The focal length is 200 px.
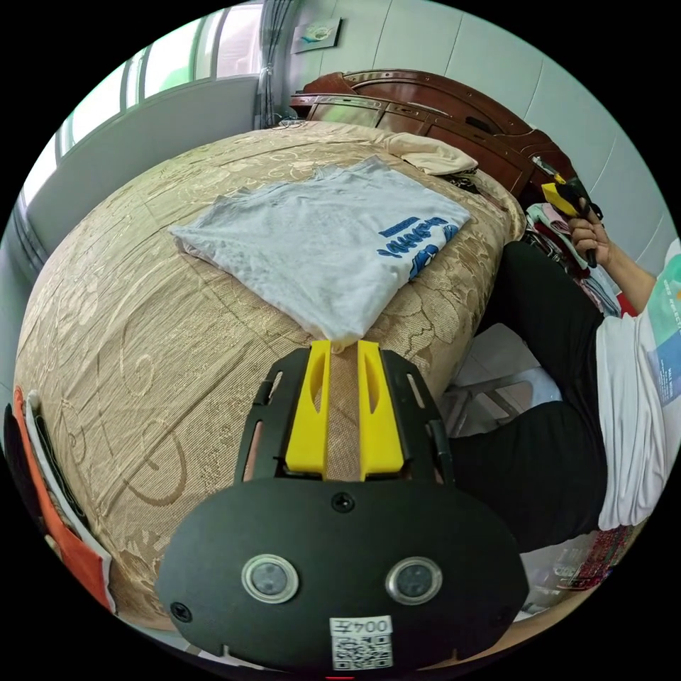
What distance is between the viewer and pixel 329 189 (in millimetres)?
716

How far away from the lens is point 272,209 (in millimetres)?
585

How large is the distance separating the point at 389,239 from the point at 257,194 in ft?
1.859

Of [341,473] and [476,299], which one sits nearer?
[341,473]

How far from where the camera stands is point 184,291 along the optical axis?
1.353ft

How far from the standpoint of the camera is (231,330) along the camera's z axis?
1.267 feet

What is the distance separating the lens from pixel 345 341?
37.5 cm

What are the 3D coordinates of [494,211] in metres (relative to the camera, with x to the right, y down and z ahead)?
(1.134, -1.018, 1.032)

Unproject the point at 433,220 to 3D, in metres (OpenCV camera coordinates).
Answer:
(0.378, -0.528, 0.683)

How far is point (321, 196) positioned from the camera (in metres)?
0.666

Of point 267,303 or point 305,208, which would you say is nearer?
point 267,303

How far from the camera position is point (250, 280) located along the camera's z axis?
1.360 ft

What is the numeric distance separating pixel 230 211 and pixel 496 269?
1163 mm

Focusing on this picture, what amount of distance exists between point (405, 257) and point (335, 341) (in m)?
0.335

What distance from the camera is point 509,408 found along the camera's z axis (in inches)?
47.75

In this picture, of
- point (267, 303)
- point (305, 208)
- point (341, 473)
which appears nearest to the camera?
point (341, 473)

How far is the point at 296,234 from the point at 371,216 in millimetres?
298

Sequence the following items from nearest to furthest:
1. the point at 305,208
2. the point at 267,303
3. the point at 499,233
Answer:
the point at 267,303, the point at 305,208, the point at 499,233

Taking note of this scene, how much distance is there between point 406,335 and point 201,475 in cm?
49.6

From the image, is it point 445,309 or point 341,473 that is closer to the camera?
point 341,473

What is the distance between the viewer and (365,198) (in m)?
0.710

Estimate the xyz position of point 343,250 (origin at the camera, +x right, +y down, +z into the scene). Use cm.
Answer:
(0.3, -26.5, 51.2)

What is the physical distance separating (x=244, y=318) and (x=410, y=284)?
42.2cm
